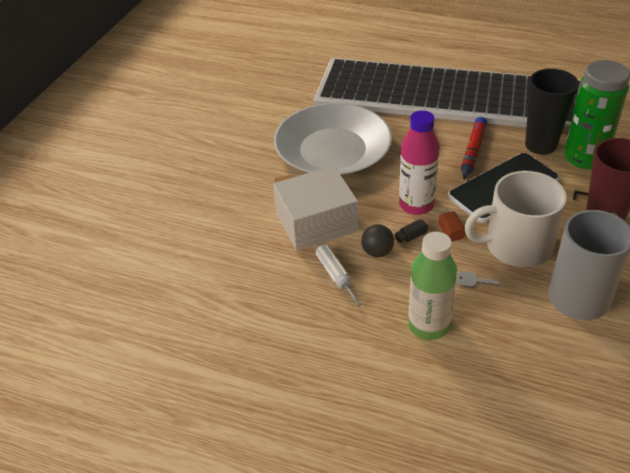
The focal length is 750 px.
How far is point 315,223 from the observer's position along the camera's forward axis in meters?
0.96

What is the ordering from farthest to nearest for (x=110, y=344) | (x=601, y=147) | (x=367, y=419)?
1. (x=601, y=147)
2. (x=110, y=344)
3. (x=367, y=419)

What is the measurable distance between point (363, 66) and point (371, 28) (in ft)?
0.52

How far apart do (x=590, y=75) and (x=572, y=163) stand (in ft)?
0.46

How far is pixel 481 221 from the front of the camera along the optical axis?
1000 millimetres

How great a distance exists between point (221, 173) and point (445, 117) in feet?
1.18

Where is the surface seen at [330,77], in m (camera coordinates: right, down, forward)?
(0.026, -0.264, 1.242)

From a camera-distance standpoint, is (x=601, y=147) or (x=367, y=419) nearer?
(x=367, y=419)

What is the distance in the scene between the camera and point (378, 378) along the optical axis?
834 mm

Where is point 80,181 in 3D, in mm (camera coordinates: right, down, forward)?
(-347, -81, 1105)

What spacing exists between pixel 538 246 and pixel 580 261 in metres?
0.10

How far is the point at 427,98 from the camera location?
46.92 inches

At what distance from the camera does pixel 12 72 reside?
1.20m

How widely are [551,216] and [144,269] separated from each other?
51.4 centimetres

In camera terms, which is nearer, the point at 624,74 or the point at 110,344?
the point at 110,344

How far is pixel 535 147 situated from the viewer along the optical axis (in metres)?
1.09

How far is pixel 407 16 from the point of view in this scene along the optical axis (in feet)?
4.62

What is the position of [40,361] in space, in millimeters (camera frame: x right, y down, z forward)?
(-320, 146, 874)

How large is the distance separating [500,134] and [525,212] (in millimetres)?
196

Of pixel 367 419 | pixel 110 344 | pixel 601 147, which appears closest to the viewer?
pixel 367 419

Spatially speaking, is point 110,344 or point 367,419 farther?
point 110,344

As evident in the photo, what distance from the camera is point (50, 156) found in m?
1.15

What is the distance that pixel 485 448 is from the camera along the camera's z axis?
76.8cm
